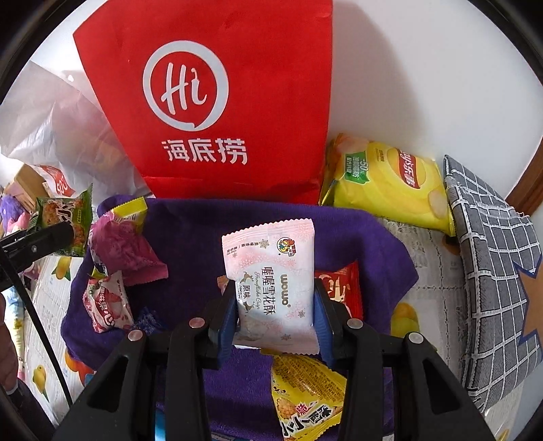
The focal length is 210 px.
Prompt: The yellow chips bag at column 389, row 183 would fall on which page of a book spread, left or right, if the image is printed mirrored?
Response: left

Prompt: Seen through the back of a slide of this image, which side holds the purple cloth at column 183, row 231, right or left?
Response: right

